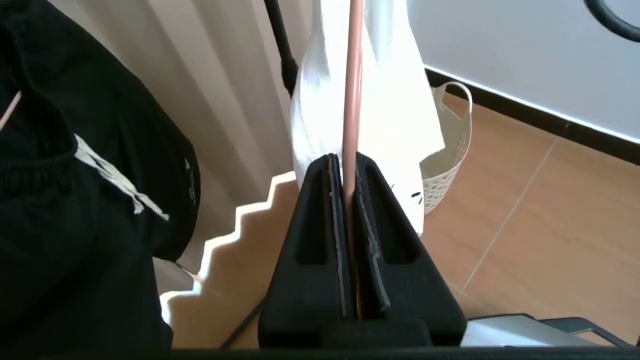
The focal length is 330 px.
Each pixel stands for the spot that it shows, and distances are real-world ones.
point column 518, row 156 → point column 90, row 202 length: 137.8 cm
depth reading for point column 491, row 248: 109.7 cm
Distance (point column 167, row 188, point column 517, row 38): 117.9 cm
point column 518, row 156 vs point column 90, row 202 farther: Point column 518, row 156
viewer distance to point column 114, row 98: 46.3 cm
